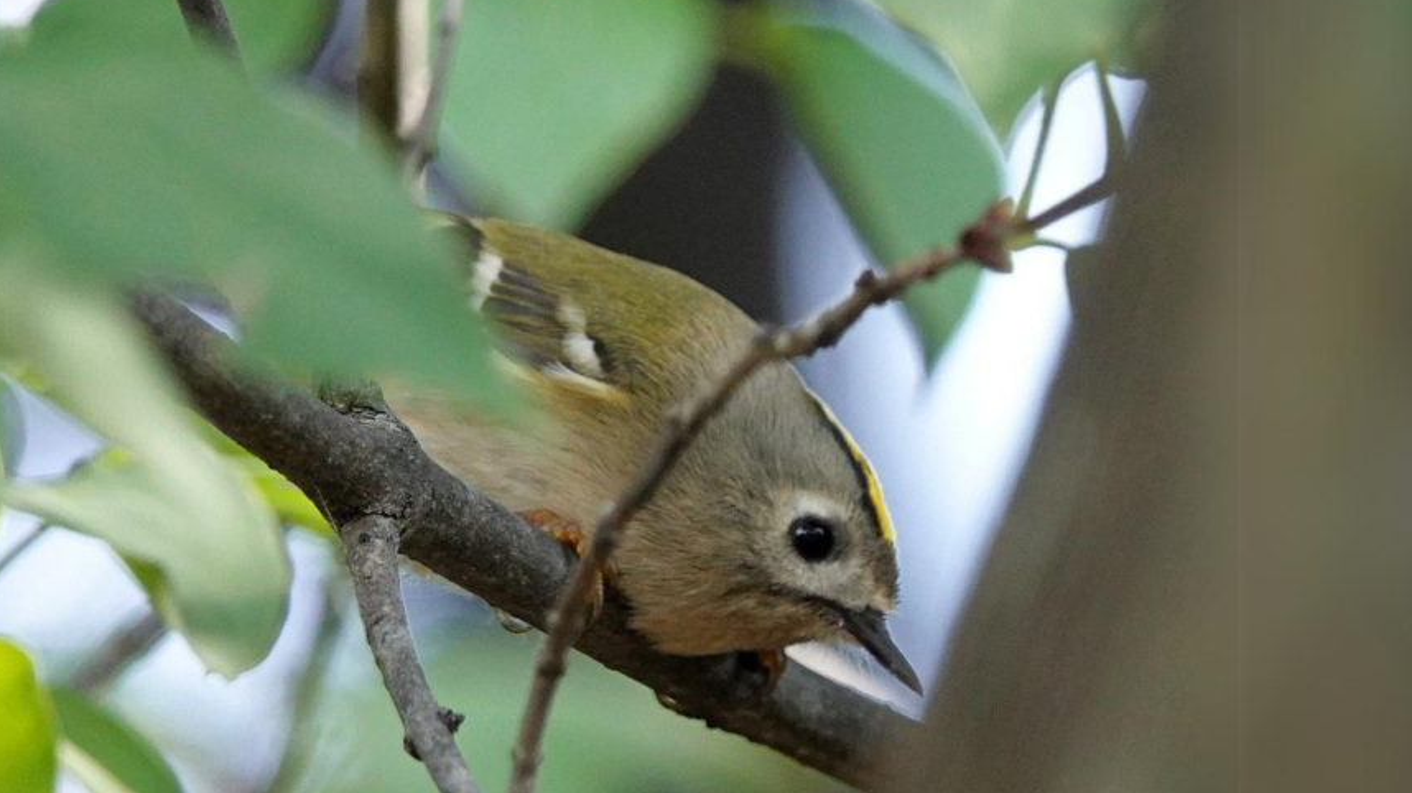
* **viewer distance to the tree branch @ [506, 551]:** 13 inches.
